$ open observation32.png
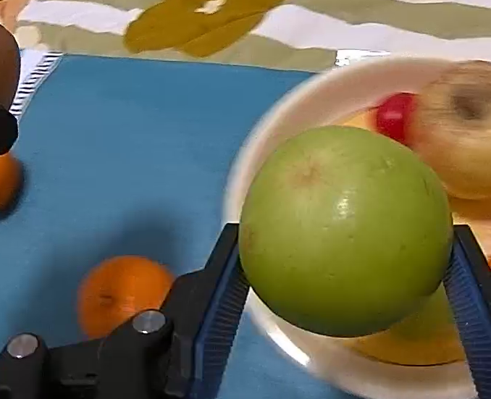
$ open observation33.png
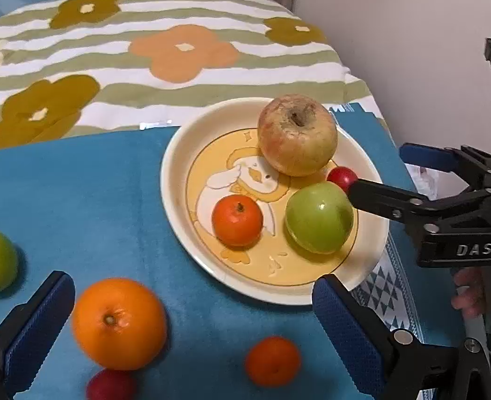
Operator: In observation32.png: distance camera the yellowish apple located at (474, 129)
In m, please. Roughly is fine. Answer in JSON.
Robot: {"value_m": 0.18}
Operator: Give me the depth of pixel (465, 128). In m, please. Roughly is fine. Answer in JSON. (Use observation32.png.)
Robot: {"value_m": 0.19}
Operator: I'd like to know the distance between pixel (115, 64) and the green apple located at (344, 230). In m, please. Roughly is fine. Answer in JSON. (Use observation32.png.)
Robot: {"value_m": 0.33}
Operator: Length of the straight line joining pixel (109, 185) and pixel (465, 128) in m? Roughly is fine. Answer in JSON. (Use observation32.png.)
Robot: {"value_m": 0.23}
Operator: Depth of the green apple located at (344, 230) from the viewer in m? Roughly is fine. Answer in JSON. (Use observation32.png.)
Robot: {"value_m": 0.09}
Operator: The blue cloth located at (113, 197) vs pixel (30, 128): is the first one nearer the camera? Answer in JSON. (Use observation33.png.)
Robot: {"value": true}
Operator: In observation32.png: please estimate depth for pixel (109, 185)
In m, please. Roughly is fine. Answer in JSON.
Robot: {"value_m": 0.31}
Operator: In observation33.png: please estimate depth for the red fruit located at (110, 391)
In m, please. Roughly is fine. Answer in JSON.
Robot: {"value_m": 0.13}
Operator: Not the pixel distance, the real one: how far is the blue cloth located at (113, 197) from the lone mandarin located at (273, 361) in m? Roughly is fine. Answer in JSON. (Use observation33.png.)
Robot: {"value_m": 0.18}
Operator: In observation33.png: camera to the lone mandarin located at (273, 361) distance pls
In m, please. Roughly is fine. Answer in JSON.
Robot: {"value_m": 0.16}
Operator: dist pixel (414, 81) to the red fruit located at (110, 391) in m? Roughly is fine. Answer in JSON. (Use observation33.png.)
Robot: {"value_m": 0.96}
